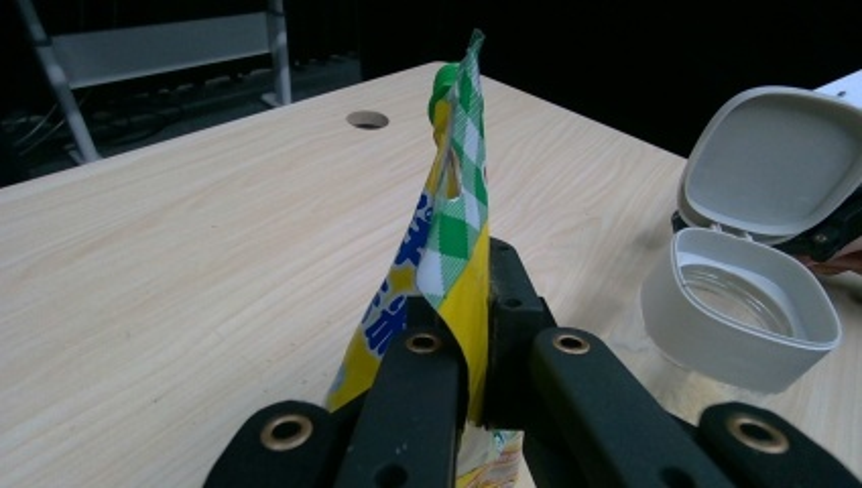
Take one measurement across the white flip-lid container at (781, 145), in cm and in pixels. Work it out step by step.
Actual span ≈ 14.3 cm
Edge pixels: (731, 382), (770, 86)
Span in the image = √((770 - 731)² + (382 - 86)²) = 299 px
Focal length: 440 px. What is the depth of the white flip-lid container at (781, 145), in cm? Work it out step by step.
Depth = focal length × actual span / span in the image = 440 × 14.3 / 299 = 21.0 cm
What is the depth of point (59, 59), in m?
1.317
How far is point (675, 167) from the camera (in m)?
0.523
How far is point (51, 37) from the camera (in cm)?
127.5
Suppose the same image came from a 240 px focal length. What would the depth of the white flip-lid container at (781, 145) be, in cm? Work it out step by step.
Depth = focal length × actual span / span in the image = 240 × 14.3 / 299 = 11.5 cm
